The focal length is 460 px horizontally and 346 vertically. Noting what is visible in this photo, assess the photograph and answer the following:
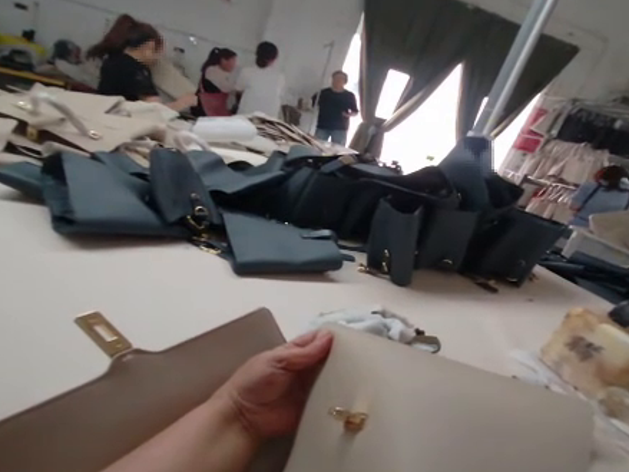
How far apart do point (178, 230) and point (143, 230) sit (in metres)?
0.05

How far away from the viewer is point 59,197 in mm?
772

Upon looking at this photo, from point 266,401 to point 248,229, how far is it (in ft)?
1.62

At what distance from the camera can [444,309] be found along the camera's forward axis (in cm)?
70.0

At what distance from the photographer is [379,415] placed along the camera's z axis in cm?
25.9

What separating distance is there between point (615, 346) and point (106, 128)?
1196 millimetres

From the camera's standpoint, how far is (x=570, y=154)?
581.8 centimetres

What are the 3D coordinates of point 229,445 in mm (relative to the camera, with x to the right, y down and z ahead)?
(-54, 178, 286)

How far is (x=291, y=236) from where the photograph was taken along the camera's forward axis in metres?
0.78

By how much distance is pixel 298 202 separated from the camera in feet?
3.17

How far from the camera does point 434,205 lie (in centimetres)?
82.0

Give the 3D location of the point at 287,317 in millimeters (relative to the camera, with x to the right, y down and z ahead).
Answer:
(-29, 121, 505)

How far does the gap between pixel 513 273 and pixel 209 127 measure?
1.28 meters

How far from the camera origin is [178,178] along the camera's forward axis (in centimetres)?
79.1

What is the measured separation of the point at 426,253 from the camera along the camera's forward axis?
0.85 meters

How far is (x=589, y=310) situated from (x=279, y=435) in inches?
17.93

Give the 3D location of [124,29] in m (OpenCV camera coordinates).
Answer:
(-0.971, -1.409, 2.512)
